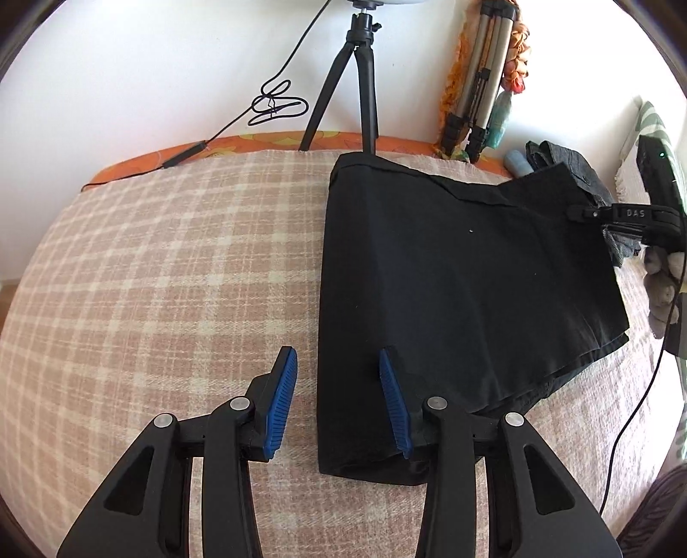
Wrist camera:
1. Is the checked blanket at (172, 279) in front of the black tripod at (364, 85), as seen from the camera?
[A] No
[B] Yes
[B]
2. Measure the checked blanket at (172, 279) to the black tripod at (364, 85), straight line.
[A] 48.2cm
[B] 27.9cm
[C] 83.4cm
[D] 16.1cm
[B]
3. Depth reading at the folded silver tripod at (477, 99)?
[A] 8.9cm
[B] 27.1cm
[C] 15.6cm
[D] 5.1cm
[B]
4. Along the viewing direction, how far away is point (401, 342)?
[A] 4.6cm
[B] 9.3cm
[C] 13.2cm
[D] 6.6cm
[C]
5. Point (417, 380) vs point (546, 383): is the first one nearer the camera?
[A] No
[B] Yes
[B]
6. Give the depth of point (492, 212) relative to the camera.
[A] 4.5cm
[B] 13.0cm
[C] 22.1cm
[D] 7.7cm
[C]
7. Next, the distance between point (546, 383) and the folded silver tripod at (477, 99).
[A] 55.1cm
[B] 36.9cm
[B]
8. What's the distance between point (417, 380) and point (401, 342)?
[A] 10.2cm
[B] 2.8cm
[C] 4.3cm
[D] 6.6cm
[C]
